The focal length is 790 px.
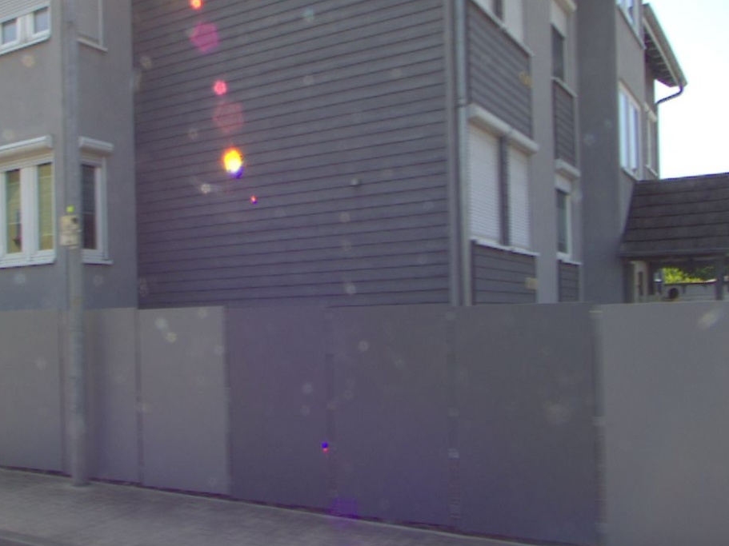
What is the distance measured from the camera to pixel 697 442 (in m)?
4.56

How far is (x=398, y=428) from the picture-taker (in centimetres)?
531

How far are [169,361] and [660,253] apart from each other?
9.12m

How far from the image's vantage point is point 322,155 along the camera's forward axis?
29.6 feet

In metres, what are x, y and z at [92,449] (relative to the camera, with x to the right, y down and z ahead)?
(-2.33, 1.45, 6.46)

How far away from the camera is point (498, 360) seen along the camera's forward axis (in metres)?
5.06

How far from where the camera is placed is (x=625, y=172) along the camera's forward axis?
13.8 metres

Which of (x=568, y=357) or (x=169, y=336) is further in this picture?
(x=169, y=336)

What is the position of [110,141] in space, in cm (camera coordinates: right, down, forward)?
(-322, -160, 976)

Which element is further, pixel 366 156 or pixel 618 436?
pixel 366 156

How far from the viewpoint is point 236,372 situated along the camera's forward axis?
5.89 m

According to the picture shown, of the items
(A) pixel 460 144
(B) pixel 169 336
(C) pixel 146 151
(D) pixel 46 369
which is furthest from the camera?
(C) pixel 146 151

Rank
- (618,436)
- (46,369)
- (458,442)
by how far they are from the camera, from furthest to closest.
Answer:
1. (46,369)
2. (458,442)
3. (618,436)

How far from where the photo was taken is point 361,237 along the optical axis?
875 cm

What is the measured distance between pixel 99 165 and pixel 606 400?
7206 millimetres

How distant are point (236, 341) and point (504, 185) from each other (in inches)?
199

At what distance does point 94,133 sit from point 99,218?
1021 mm

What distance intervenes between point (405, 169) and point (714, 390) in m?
4.58

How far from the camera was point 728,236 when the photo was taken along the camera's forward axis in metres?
12.8

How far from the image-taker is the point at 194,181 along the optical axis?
9.86 metres

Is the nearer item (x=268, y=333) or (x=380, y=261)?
(x=268, y=333)

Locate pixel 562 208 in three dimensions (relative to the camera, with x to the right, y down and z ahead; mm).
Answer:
(3349, -1055, 13929)

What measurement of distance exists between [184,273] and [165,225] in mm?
672
